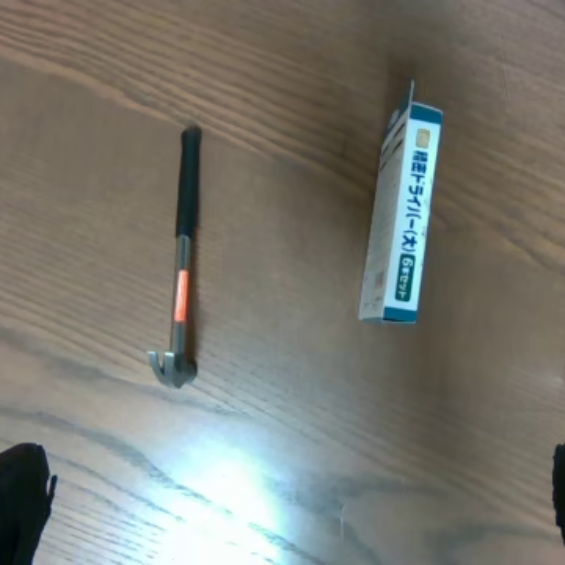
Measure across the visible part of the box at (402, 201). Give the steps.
True span ≈ 13.4 cm
Edges: (386, 320), (416, 103)
Apparent span = √((416 − 386)² + (320 − 103)²) = 219 px
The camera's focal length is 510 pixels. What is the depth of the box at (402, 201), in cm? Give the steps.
Depth = focal length × true span ÷ apparent span = 510 × 13.4 ÷ 219 = 31.2 cm
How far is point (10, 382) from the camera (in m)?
0.36
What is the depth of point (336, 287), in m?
0.38
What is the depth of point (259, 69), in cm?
39.1
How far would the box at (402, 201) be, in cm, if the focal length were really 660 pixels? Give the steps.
Depth = focal length × true span ÷ apparent span = 660 × 13.4 ÷ 219 = 40.4 cm
